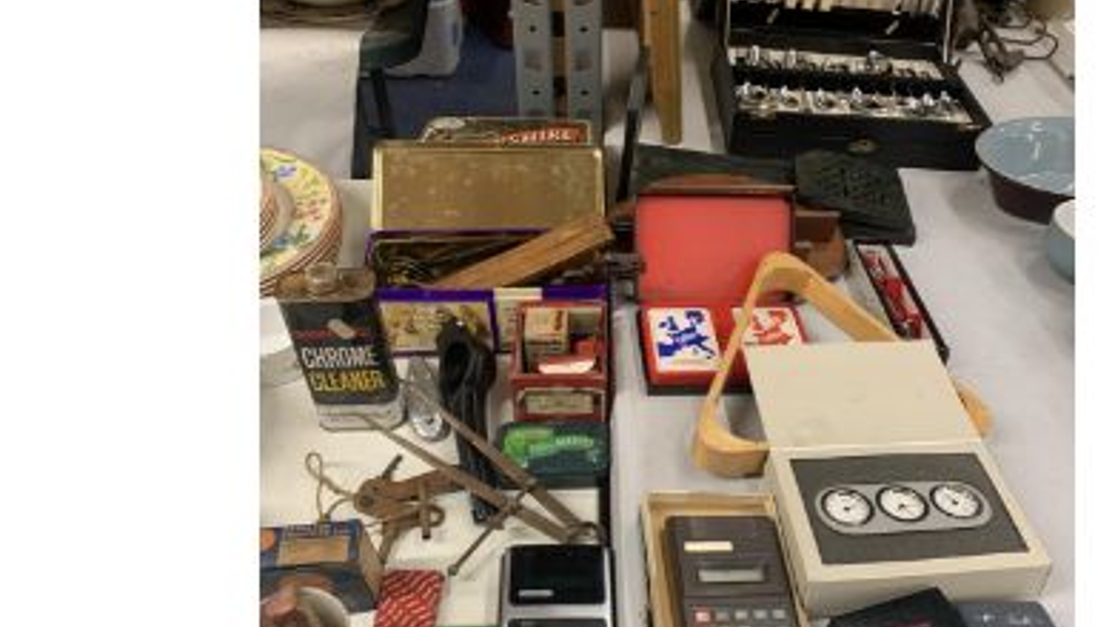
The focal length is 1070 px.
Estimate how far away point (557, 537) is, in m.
0.87
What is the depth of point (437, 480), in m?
0.89
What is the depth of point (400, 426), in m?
0.95
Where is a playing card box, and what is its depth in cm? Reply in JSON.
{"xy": [708, 280], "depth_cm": 99.8}
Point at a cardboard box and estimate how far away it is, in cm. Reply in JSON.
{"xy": [882, 463], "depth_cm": 79.8}
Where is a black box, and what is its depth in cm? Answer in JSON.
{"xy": [848, 47], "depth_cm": 134.2}
